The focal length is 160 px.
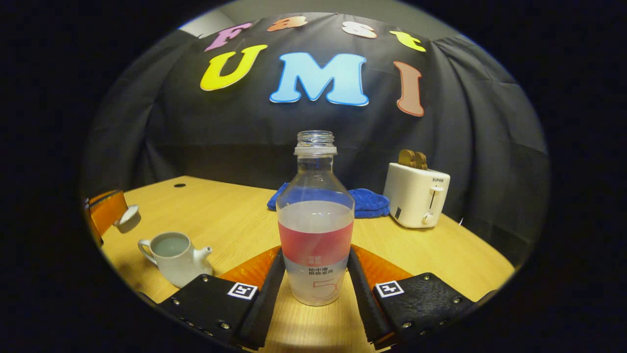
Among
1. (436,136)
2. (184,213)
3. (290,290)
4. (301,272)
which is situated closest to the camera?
(301,272)

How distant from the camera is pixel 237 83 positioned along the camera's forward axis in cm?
44.9

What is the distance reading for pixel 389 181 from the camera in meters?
0.445

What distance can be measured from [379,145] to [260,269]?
0.536m

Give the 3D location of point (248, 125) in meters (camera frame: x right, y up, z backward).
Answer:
(-0.243, 0.228, -0.499)

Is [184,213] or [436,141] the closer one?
[184,213]

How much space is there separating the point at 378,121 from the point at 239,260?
0.581 meters

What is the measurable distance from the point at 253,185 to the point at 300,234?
540mm

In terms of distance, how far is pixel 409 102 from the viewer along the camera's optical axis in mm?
450

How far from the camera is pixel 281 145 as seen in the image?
51.6 cm

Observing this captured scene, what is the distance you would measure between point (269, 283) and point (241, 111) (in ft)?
1.981

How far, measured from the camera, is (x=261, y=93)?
1.517ft

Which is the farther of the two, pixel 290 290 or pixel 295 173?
pixel 295 173

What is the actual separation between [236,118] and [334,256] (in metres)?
0.600

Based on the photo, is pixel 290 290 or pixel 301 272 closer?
pixel 301 272

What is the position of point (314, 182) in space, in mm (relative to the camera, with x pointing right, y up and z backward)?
(0, -1, -93)

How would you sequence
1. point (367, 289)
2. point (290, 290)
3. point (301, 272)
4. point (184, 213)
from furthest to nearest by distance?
point (184, 213)
point (290, 290)
point (301, 272)
point (367, 289)

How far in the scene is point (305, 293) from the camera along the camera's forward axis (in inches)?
4.04

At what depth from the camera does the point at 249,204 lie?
413 millimetres

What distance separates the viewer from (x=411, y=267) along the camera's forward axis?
0.177m

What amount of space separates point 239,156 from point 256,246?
428mm

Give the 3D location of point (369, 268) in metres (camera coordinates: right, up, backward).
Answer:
(0.038, -0.070, -0.089)

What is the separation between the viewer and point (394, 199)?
1.252 ft
